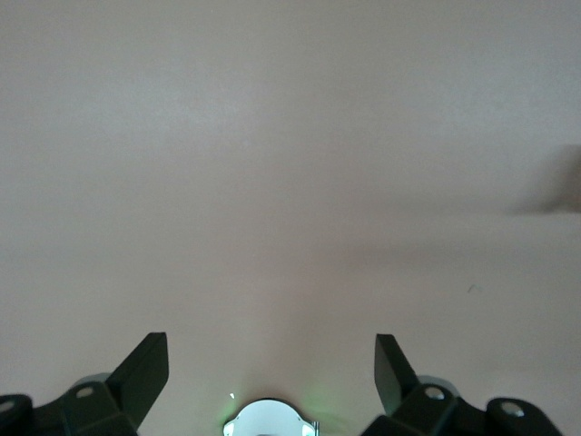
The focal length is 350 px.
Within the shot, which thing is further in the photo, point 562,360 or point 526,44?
point 562,360

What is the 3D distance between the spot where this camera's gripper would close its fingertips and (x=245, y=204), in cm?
48.1

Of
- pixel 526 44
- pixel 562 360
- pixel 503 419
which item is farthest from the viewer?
pixel 562 360

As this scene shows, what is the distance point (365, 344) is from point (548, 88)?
0.554 metres

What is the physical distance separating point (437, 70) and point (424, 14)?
0.290ft

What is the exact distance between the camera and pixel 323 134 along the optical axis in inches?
23.76

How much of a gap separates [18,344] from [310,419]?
1.992 feet

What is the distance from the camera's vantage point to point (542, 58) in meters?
0.574

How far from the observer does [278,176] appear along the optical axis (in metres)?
0.620

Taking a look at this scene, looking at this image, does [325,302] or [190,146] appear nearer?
[190,146]

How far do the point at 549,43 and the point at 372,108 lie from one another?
0.301 meters

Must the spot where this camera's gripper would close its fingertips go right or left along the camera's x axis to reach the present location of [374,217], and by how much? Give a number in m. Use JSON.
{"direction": "right", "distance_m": 0.156}

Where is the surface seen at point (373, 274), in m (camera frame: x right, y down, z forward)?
(0.149, 0.098, 0.656)

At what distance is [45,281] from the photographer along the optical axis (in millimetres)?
666

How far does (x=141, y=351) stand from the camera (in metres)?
0.132

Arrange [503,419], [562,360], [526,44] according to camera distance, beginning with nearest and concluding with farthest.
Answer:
[503,419] < [526,44] < [562,360]

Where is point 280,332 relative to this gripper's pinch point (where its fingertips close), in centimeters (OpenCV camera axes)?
(-1.4, 15.3, 51.9)

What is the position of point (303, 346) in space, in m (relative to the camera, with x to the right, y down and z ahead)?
(0.020, 0.244, 0.689)

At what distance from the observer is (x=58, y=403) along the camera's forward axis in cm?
10.5

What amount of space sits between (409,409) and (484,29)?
0.654 meters

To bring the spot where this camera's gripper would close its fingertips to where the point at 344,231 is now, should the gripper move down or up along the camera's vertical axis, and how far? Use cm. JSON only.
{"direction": "up", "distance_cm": 4.6}

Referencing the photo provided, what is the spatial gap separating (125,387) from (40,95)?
2.186 feet

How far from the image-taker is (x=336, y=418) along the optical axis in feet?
2.372

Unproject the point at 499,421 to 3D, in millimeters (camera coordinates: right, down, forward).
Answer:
(54, 52, 91)

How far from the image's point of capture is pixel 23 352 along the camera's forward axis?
0.699m

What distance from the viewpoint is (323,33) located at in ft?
1.868
